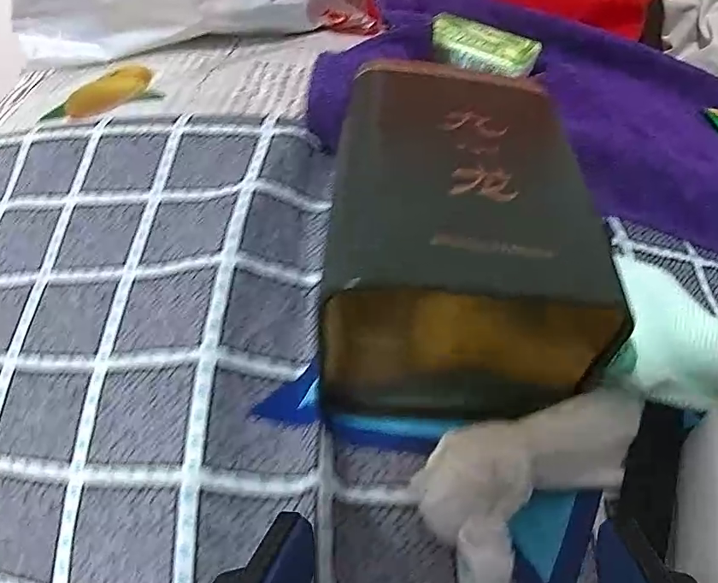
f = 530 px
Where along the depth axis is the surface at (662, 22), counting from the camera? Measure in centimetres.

37.4cm.

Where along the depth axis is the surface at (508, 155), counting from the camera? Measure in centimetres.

15.2cm.

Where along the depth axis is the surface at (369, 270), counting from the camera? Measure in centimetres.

11.9cm.

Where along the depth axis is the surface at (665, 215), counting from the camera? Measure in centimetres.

22.4cm.

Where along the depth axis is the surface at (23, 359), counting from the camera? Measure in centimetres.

16.8cm.

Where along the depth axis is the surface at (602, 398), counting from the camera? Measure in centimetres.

14.5cm.

